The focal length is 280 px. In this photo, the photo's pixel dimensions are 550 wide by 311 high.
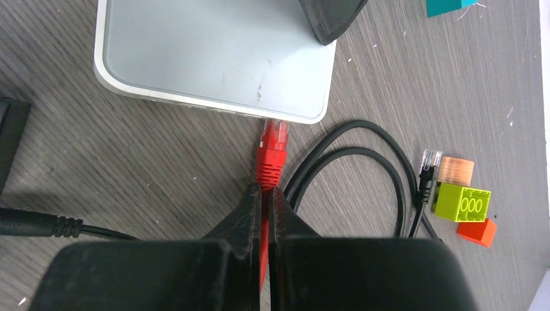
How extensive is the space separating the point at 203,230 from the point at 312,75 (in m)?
0.094

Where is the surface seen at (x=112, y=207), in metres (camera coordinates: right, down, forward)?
(-0.067, 0.020, 0.117)

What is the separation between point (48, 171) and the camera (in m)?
0.104

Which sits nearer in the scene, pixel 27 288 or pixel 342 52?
pixel 27 288

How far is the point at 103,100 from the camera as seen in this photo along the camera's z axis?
0.361 ft

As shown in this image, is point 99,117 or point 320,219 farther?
point 320,219

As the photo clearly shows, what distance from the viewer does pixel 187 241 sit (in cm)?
3.5

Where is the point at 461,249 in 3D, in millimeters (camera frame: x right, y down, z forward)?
(216, 102, 315)

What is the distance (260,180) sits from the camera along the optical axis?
0.140 meters

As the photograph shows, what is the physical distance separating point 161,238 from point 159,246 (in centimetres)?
10.6

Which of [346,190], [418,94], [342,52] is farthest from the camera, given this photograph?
[418,94]

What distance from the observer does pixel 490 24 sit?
279 millimetres

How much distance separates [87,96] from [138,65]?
0.094 feet

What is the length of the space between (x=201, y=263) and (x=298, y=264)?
1.1cm

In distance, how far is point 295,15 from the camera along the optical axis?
12.5 centimetres

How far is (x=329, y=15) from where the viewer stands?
0.114m

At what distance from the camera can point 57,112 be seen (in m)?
0.103

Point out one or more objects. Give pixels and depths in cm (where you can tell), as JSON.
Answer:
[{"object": "coiled black cable", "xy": [354, 123]}, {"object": "white rounded box", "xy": [214, 52], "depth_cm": 10.9}]
